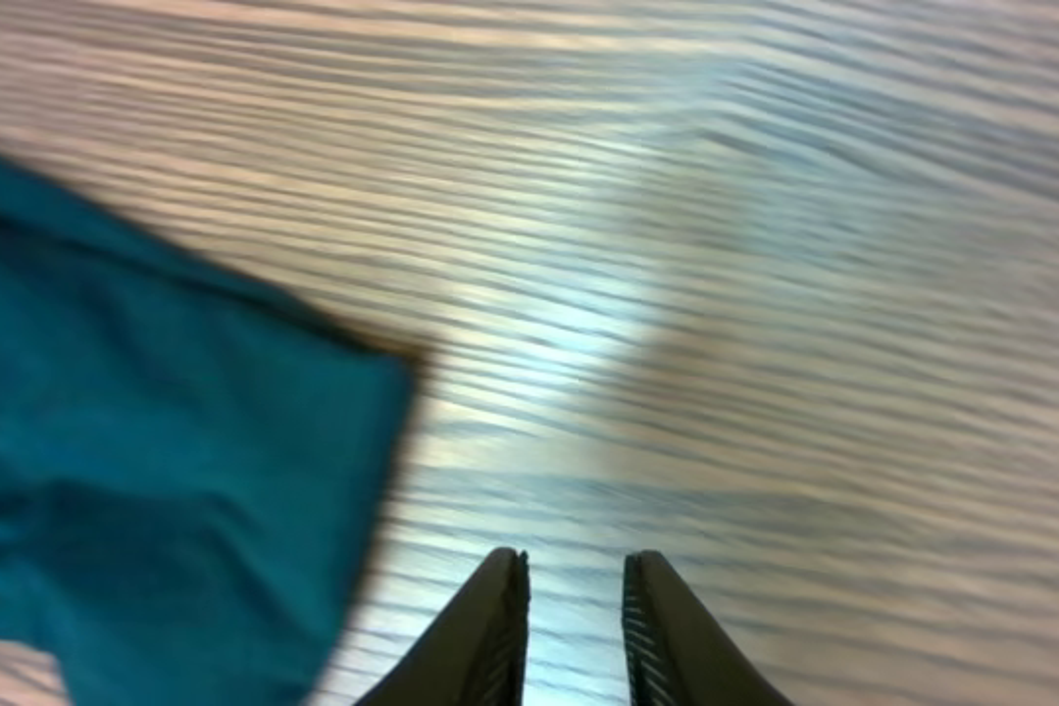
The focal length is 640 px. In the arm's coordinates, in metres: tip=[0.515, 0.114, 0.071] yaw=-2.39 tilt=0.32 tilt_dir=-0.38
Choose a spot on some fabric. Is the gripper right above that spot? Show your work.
Fabric: at (179, 418)
Spot straight below the gripper: (614, 444)
Offset right in the picture ≈ -0.130 m
Offset up in the picture ≈ 0.001 m
Picture right, in the arm's axes = (cos(yaw), sin(yaw)) = (cos(-2.39), sin(-2.39)) = (-0.731, -0.683)
Picture up, in the arm's axes = (-sin(yaw), cos(yaw)) = (0.683, -0.731)
Move = offset right × picture right + offset up × picture up = -0.130 × (-0.731, -0.683) + 0.001 × (0.683, -0.731) = (0.096, 0.088) m
Target = tip + move = (0.515, 0.114) + (0.096, 0.088) = (0.611, 0.202) m
Length of the move = √(0.096² + 0.088²) = 0.130 m
Lined up (within 0.02 m)? 0.130 ≥ 0.02, so no
